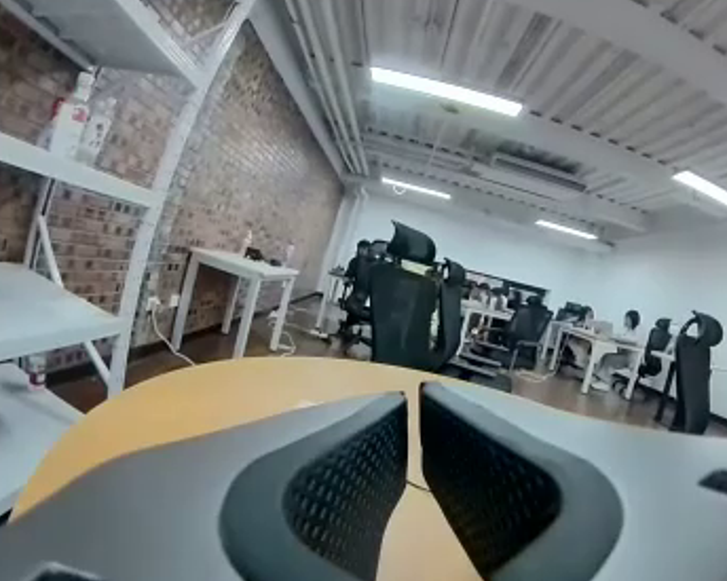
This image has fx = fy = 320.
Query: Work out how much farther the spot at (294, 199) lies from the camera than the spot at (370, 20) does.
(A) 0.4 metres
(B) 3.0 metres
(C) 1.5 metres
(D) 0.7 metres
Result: C
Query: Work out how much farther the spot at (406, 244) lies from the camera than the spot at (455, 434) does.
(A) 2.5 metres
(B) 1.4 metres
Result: B
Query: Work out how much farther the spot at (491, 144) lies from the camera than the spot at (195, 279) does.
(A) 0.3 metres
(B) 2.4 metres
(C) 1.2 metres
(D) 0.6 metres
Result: C
